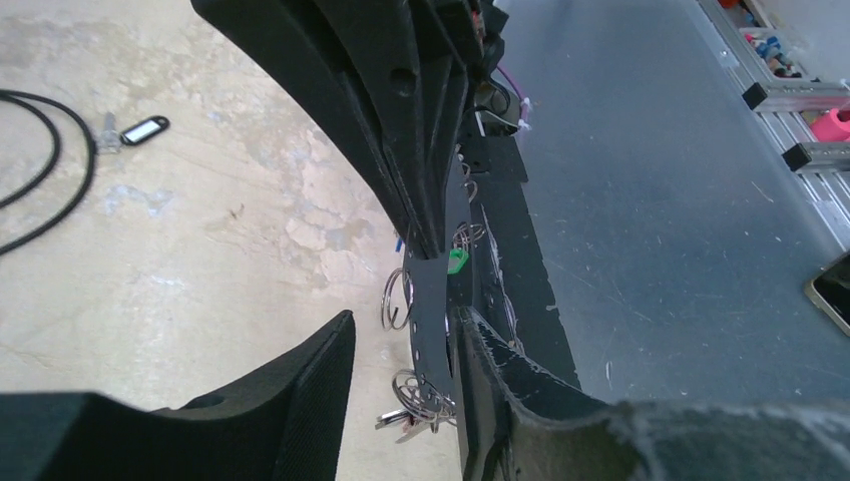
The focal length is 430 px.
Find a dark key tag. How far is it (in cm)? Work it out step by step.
Pixel: (151, 125)
Edge pixels: (122, 142), (167, 118)
Apparent size = √((167 − 122)² + (142 − 118)²) = 51 px
Physical size ≈ 4.7 cm
Depth = focal length × physical size / apparent size = 430 × 4.7 / 51 = 39.6 cm
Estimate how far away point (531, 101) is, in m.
0.541
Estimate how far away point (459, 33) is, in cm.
15.6
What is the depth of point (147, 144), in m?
0.421
